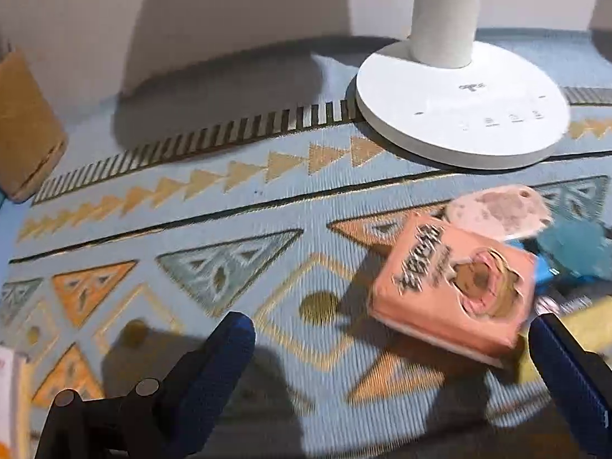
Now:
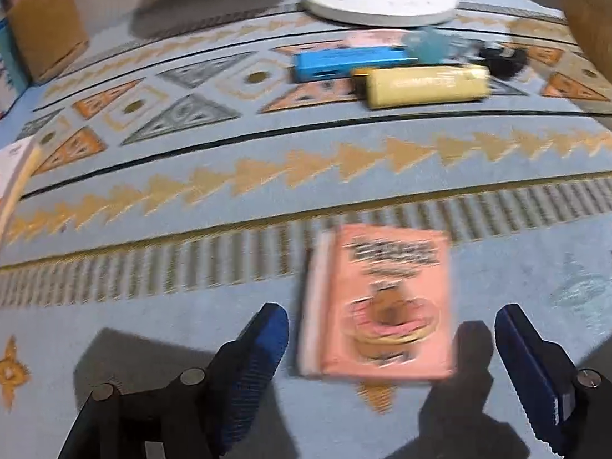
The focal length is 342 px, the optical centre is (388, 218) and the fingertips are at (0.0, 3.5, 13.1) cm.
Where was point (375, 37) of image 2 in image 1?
[491, 215]
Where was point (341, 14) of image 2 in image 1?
[421, 146]
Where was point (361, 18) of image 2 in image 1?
[453, 157]
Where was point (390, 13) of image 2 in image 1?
[496, 150]
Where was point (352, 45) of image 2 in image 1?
[460, 234]
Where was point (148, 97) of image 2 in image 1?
[151, 317]
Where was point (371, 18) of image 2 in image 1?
[468, 159]
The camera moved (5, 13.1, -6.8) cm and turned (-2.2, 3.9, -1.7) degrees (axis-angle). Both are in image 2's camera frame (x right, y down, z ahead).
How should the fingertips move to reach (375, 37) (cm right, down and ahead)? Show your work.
In image 1: (491, 215)
Lens distortion: too large to triangulate
Depth by eye ≈ 23.4 cm
Right of the camera ≈ -1.0 cm
Down from the camera ≈ -13.8 cm
From the fingertips = (right, down, depth) − fingertips = (-1.0, -13.8, 23.4) − (0.0, 3.5, 13.1) = (-1.0, -17.3, 10.3) cm
Between the fingers? no
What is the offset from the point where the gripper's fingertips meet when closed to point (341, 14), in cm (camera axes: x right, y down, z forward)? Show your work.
In image 1: (421, 146)
Lens distortion: too large to triangulate
Depth by eye ≈ 25.8 cm
Right of the camera ≈ -4.1 cm
Down from the camera ≈ -17.8 cm
From the fingertips = (right, down, depth) − fingertips = (-4.1, -17.8, 25.8) − (0.0, 3.5, 13.1) = (-4.1, -21.3, 12.7) cm
Between the fingers? no
